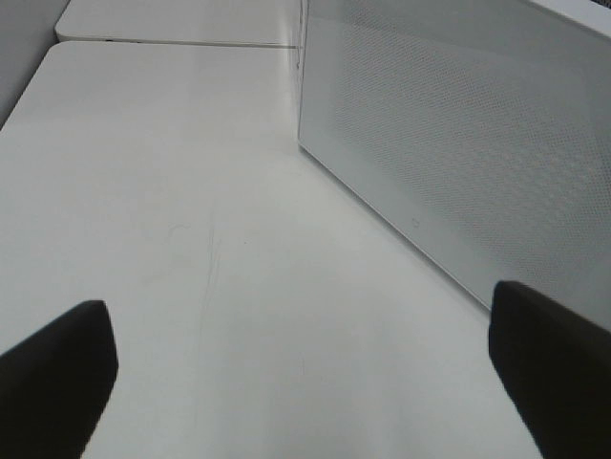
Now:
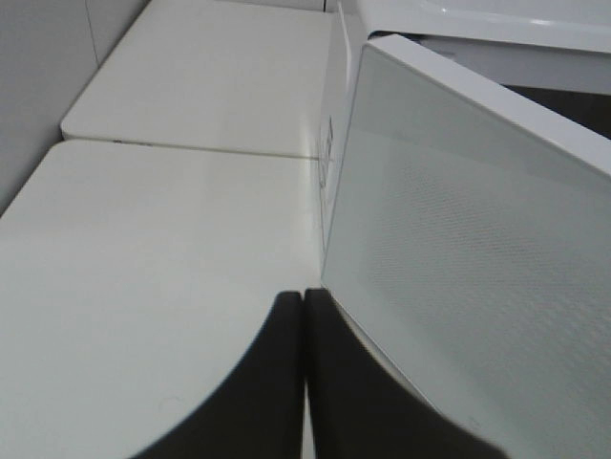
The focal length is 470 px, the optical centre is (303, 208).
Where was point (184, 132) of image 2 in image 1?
[169, 29]
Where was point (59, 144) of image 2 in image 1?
[56, 46]
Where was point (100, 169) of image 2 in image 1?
[97, 64]
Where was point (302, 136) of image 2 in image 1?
[279, 28]
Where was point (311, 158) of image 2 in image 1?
[289, 47]
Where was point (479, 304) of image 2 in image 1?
[412, 121]
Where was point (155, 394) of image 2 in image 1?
[167, 226]
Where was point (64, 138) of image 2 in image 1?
[59, 40]
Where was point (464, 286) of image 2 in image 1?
[401, 108]
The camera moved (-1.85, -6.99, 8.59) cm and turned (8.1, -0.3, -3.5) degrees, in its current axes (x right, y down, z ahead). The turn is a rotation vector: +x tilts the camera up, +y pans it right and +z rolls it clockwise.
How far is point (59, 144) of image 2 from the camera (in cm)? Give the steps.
In image 1: (56, 46)
Lens distortion: small
Corrected for the turn = (56, 46) rotated by (-8.1, 0.3, 3.5) degrees = (77, 104)
Shift in y = 104 - 144 = -40 px
Pixels from centre = 104 - 208 = -104 px
Depth = (focal length * move down - pixels from centre * move ahead) / shift = (470 * (-6.99) - (-104) * 8.59) / (-40) = (-3285.3 - (-893.36)) / (-40) = -2391.94 / (-40) = 59.8 cm
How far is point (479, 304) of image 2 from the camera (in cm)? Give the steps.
In image 1: (412, 121)
Lens distortion: small
Corrected for the turn = (412, 121) rotated by (-8.1, 0.3, 3.5) degrees = (416, 195)
Shift in y = 195 - 304 = -109 px
Pixels from centre = 195 - 208 = -13 px
Depth = (focal length * move down - pixels from centre * move ahead) / shift = (470 * (-6.99) - (-13) * 8.59) / (-109) = (-3285.3 - (-111.67)) / (-109) = -3173.63 / (-109) = 29.1 cm
